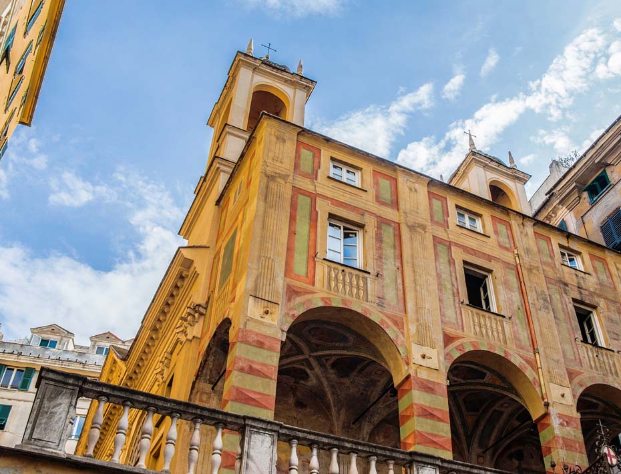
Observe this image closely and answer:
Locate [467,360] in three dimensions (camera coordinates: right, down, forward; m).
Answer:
(3.93, 3.11, 16.59)

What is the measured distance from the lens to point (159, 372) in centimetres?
1908

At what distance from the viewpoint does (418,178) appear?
18953 millimetres

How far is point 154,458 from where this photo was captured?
17359 mm

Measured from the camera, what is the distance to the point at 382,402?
19.0 m

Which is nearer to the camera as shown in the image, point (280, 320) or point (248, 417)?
point (248, 417)

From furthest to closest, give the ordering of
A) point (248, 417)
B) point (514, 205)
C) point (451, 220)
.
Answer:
point (514, 205)
point (451, 220)
point (248, 417)

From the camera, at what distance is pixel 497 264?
60.2 feet

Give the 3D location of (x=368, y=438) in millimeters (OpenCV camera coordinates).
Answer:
(1660, 5805, 18984)

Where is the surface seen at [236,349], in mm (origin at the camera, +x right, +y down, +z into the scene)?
(-1477, 2231, 13102)

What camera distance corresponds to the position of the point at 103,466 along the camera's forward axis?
9.23 meters

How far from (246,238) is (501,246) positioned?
794cm

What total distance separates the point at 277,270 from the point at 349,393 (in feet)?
19.2

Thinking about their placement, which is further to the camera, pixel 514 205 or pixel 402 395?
pixel 514 205

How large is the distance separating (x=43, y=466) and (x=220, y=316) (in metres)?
6.65

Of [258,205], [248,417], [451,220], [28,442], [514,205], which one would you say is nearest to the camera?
[28,442]

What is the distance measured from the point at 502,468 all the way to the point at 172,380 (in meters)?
10.4

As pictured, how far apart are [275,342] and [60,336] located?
34659 mm

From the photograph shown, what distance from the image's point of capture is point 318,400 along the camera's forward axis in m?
18.8

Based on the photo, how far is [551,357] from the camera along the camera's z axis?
16.8m

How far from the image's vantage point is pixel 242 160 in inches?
728

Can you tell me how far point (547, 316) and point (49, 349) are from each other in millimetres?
33597

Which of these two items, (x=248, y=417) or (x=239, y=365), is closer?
(x=248, y=417)
